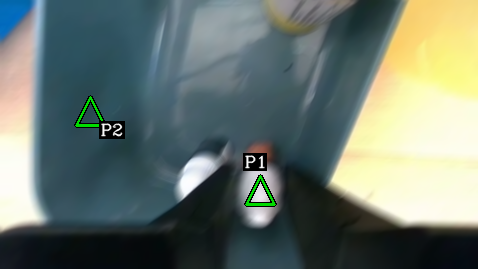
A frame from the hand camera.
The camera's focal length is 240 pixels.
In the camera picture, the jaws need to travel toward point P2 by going up.
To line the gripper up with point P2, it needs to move 7.0cm left.
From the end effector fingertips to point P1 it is 1.8cm.
